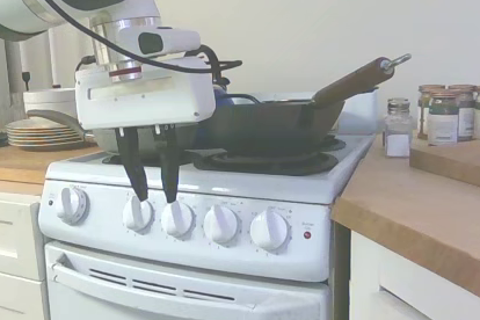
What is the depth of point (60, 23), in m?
0.492
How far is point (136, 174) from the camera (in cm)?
59.3
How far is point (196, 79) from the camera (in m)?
0.506
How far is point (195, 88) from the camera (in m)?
0.502
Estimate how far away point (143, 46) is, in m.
0.512
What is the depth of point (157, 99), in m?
0.536
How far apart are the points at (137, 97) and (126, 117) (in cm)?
3.1
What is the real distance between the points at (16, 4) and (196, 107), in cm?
21.4
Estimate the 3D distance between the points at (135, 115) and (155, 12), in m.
0.125
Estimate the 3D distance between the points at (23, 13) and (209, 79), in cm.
21.0
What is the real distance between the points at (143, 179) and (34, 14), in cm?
24.5
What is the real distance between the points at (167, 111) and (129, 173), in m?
0.113
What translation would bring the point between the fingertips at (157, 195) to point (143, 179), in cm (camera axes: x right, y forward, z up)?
-1.9, 1.3, 1.9
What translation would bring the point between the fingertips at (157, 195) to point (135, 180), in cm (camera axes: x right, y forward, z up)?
-2.8, 0.1, 1.9
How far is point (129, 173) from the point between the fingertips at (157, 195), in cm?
4.6
